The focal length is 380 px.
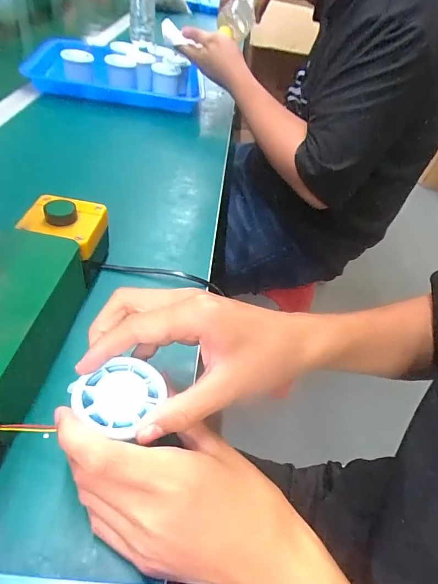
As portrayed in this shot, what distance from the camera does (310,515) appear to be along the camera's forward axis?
0.382 meters

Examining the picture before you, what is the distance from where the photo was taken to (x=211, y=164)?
642 mm

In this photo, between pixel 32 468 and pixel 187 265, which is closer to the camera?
pixel 32 468

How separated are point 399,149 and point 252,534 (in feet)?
1.901

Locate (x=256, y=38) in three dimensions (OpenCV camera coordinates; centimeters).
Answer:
(12.0, -81.1, 122.7)

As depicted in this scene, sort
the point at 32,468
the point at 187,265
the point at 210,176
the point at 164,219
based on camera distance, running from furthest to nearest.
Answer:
1. the point at 210,176
2. the point at 164,219
3. the point at 187,265
4. the point at 32,468

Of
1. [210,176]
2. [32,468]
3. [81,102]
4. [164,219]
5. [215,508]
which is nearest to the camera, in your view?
[215,508]

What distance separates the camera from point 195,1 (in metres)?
1.623

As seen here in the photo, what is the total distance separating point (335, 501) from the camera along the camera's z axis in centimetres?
39.7

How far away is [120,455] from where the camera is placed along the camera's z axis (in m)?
0.200

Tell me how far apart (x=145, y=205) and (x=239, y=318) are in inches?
13.02

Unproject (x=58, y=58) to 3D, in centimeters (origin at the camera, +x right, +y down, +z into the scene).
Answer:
(-29.7, -43.1, 70.9)

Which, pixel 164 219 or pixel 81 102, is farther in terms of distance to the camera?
pixel 81 102

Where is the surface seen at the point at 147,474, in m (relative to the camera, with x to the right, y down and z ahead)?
(-0.037, 0.095, 0.199)

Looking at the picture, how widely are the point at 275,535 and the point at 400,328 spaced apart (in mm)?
192

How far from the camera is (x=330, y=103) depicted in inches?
21.58

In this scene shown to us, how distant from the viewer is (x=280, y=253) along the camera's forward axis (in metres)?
0.745

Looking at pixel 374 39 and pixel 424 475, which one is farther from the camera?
pixel 374 39

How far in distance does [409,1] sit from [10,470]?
680 millimetres

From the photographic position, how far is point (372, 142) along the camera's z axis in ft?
1.814

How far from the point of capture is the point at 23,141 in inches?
24.26

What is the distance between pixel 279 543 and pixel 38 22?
2440 mm

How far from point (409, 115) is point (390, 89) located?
0.061m
